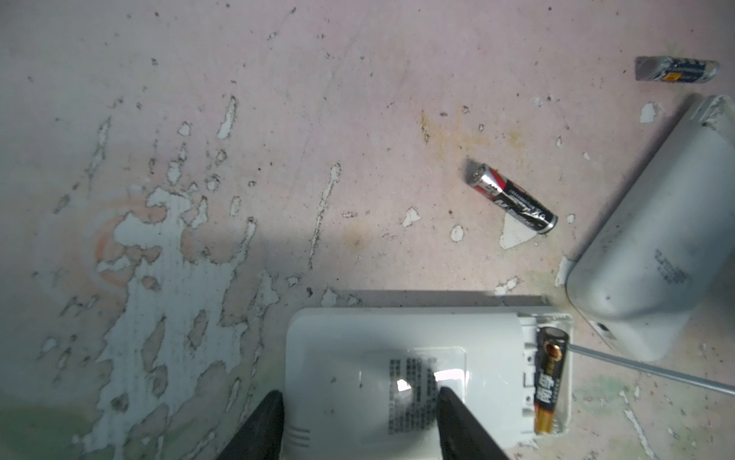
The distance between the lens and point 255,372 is 10 cm.
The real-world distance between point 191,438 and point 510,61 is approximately 21 cm.
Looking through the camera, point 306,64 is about 11 cm away.
